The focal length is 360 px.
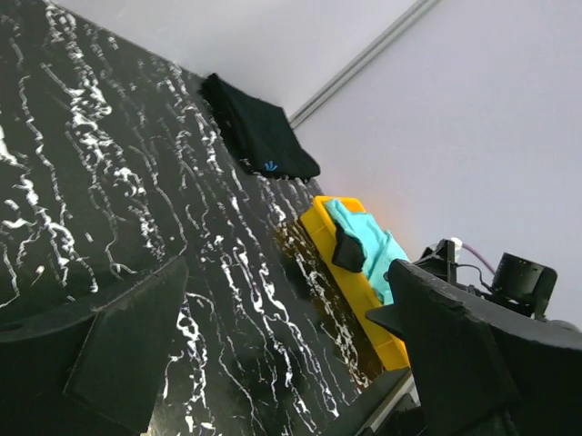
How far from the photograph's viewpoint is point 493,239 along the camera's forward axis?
78.7 centimetres

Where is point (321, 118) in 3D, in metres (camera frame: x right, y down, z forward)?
(0.084, -0.297, 1.020)

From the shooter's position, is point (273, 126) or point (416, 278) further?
point (273, 126)

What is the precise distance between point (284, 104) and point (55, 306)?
0.825 metres

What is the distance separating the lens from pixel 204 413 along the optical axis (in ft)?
1.129

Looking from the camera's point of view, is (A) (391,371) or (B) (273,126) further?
(B) (273,126)

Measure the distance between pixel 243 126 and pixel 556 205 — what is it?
2.190 ft

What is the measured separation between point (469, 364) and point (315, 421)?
42.9 centimetres

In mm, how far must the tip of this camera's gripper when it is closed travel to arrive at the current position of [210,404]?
276

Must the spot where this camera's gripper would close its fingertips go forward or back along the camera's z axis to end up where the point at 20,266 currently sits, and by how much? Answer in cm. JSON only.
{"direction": "forward", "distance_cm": 14.5}

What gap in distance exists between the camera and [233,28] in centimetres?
70.4

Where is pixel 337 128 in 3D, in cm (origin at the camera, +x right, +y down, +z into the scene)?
(12.7, -26.0, 99.2)

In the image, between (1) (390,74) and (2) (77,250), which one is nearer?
(2) (77,250)

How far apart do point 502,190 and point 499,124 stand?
0.147 metres

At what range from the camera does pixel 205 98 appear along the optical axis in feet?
2.388

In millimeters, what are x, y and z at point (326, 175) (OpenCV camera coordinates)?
(96, -130, 1007)

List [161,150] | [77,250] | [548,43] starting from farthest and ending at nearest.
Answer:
[548,43] > [161,150] > [77,250]

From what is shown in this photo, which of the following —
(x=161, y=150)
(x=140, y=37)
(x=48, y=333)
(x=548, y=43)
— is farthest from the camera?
(x=548, y=43)

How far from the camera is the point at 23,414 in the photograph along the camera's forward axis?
0.064 metres

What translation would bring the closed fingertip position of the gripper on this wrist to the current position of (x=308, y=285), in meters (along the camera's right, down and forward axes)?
(0.031, 0.094, 0.476)

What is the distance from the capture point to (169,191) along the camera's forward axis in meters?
0.488

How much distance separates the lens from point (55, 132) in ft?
1.302

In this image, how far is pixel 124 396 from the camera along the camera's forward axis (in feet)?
0.317

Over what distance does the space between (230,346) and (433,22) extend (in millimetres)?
885

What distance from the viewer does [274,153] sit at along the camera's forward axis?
0.776 m

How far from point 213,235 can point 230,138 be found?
0.280 meters

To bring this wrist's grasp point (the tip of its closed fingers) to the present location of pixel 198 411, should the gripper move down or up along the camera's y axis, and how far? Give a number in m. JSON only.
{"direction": "down", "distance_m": 0.165}
